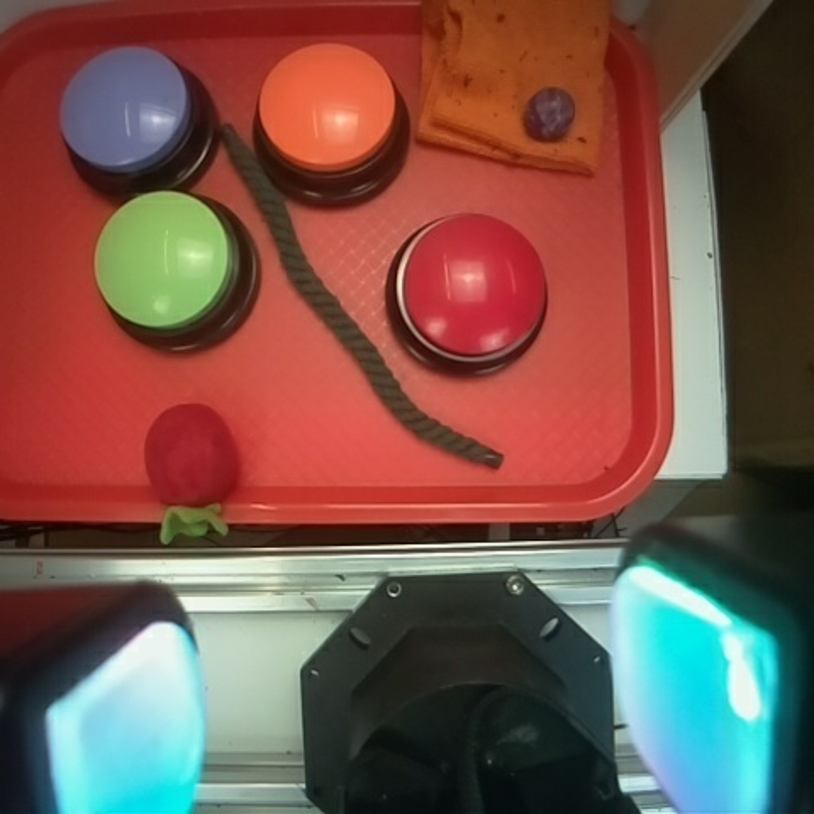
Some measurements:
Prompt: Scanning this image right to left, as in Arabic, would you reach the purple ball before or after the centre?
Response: Before.

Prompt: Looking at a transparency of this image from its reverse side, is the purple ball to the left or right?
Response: Left.

